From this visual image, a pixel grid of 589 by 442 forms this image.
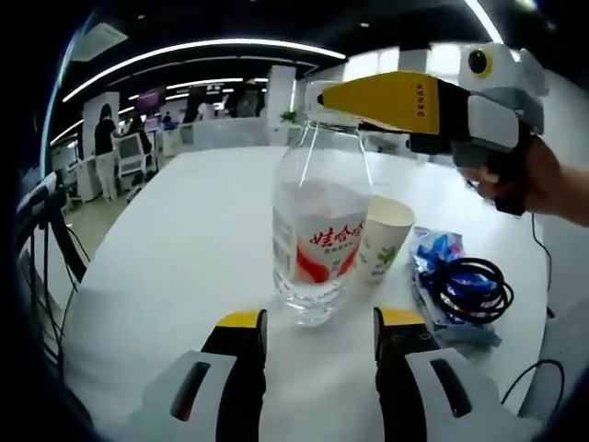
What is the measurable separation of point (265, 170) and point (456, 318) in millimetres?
540

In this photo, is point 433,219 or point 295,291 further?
point 433,219

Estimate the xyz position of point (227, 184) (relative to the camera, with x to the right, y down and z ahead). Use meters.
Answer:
(-0.200, -0.100, 0.417)

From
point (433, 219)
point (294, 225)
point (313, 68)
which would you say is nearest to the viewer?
point (294, 225)

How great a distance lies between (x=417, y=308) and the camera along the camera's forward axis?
17.8 centimetres

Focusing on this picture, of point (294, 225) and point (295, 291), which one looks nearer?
point (294, 225)

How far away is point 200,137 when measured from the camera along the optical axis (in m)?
0.800

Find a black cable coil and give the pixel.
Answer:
(473, 288)

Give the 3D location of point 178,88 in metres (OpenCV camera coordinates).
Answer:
(-3.406, -3.474, 3.052)

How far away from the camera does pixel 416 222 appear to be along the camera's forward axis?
14.11 inches

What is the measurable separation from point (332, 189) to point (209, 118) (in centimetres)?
340.2

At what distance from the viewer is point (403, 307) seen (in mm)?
180

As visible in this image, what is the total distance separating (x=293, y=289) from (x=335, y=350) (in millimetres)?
68

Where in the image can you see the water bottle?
[319,241]

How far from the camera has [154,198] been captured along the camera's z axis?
0.325 metres

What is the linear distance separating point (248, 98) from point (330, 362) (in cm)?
255.9

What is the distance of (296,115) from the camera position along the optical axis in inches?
124.13

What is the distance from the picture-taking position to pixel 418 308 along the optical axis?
17.8 cm

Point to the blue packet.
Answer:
[444,250]

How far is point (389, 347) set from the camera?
0.067 meters
